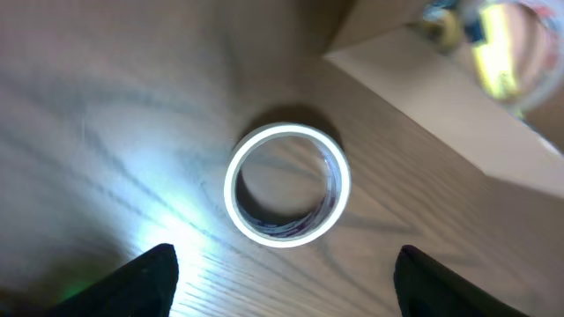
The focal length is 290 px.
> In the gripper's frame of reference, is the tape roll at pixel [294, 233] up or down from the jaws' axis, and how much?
7.4 cm down
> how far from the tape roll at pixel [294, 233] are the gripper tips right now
about 12.4 cm
